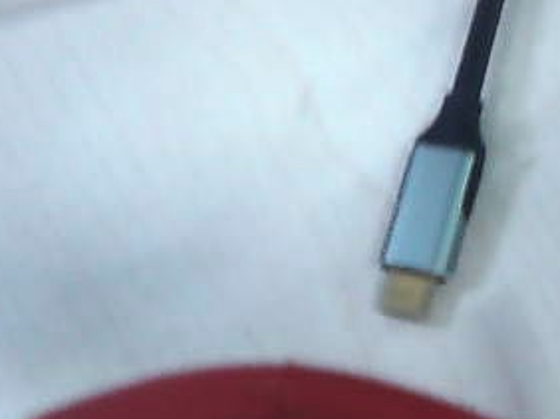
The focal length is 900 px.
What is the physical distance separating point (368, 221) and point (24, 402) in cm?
6.4

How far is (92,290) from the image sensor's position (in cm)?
15.7

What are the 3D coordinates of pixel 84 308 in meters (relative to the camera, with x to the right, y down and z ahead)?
(-0.032, 0.017, 0.156)

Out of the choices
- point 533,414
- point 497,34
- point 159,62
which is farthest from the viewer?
point 159,62

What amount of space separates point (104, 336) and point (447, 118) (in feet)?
0.217

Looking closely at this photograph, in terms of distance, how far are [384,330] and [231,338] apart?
0.082ft

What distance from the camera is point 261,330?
0.143 metres

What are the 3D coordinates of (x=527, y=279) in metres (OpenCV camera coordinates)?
(0.037, 0.010, 0.131)

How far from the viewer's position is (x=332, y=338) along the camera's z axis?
138 millimetres

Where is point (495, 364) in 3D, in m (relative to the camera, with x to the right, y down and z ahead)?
(0.031, 0.022, 0.127)

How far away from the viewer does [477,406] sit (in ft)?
0.411

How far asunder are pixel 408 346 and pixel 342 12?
0.063m

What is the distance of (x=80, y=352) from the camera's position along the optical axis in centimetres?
15.2

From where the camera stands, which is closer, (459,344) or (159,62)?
(459,344)

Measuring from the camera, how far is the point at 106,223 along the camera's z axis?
162 mm

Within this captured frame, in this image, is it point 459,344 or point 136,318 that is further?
point 136,318

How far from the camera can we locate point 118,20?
18.1cm

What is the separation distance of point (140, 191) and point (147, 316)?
24mm

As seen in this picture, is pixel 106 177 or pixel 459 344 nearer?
pixel 459 344

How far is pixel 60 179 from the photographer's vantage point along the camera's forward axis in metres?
0.169

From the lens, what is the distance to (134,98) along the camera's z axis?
0.171 metres

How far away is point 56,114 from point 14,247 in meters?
0.027

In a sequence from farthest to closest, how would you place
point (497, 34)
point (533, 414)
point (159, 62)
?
point (159, 62) > point (497, 34) > point (533, 414)
